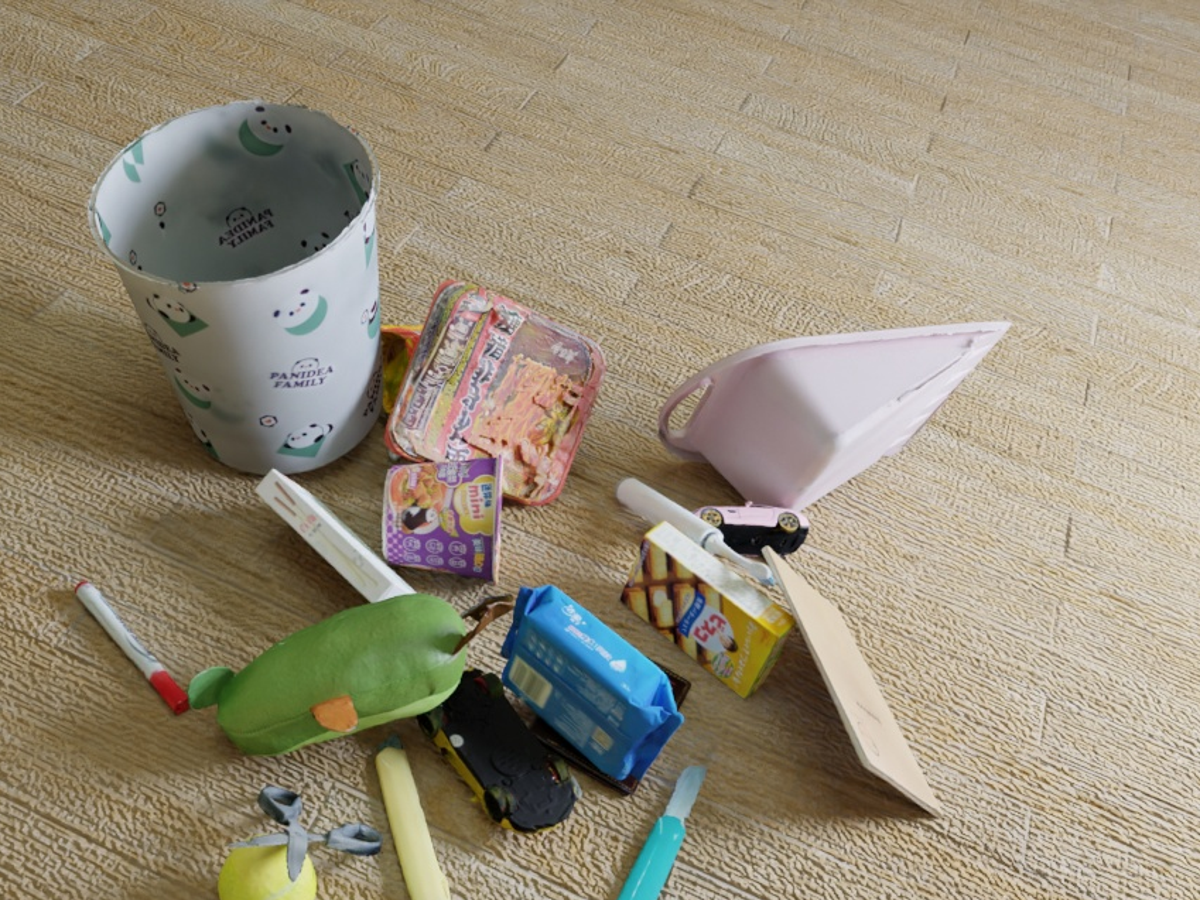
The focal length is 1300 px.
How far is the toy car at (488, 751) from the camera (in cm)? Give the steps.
Opposite edges: (452, 693), (555, 825)
Real size across the line of sight ~ 12.7 cm
Size in the image = sqrt((555 - 452)**2 + (825 - 693)**2) = 167 px
Depth = focal length * real size / size in the image = 1300 * 12.7 / 167 = 98.9 cm
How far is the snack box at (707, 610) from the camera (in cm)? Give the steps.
Opposite edges: (639, 551), (779, 657)
Real size across the line of sight ~ 14.7 cm
Size in the image = sqrt((779 - 639)**2 + (657 - 551)**2) = 176 px
Depth = focal length * real size / size in the image = 1300 * 14.7 / 176 = 108.6 cm
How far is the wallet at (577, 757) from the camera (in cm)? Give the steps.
Opposite edges: (659, 663), (594, 780)
Real size across the line of sight ~ 10.7 cm
Size in the image = sqrt((659 - 594)**2 + (780 - 663)**2) = 134 px
Depth = focal length * real size / size in the image = 1300 * 10.7 / 134 = 103.8 cm
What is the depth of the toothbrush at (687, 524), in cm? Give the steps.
Opposite edges: (617, 485), (774, 580)
Real size across the line of sight ~ 15.8 cm
Size in the image = sqrt((774 - 617)**2 + (580 - 485)**2) = 184 px
Depth = focal length * real size / size in the image = 1300 * 15.8 / 184 = 111.6 cm
